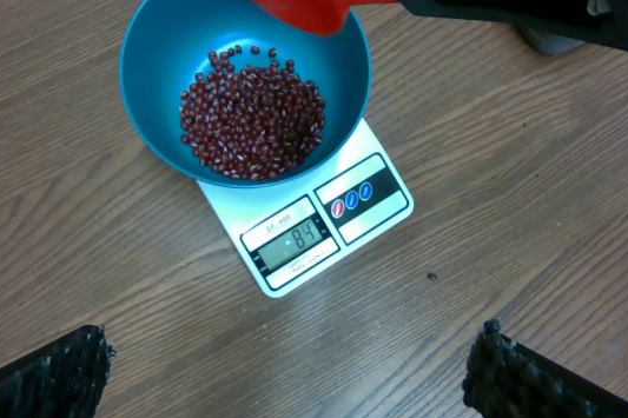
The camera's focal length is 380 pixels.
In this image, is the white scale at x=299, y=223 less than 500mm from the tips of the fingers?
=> Yes
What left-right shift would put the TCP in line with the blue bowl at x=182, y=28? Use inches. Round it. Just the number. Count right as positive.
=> -3
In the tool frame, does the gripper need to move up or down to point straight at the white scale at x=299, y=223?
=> down
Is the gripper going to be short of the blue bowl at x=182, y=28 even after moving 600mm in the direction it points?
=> No
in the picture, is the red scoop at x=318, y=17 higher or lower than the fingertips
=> Higher
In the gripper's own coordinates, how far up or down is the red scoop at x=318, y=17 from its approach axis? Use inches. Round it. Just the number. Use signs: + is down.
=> -3
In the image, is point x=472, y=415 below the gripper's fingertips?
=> Yes
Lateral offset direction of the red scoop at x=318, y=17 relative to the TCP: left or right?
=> right
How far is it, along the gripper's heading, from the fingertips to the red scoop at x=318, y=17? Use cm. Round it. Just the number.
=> 15
